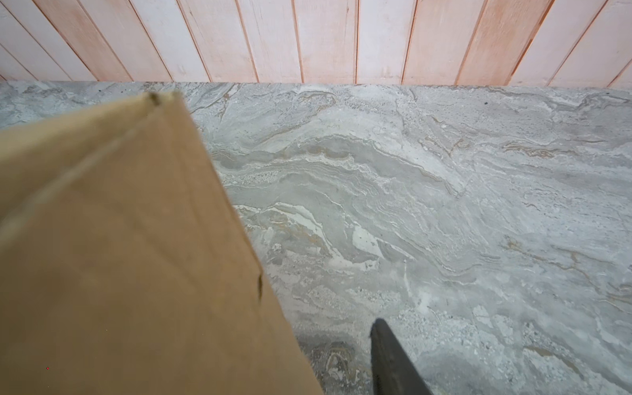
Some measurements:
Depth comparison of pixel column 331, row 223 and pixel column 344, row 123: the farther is pixel column 344, row 123.
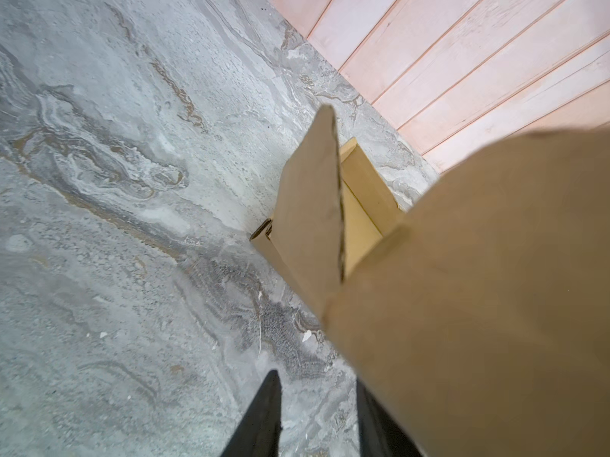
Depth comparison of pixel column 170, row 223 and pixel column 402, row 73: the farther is pixel column 402, row 73.
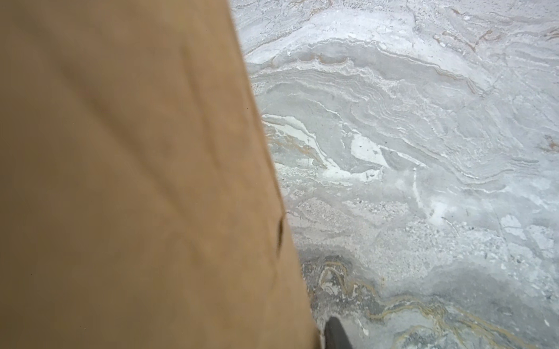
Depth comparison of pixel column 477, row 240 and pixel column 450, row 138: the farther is pixel column 450, row 138.
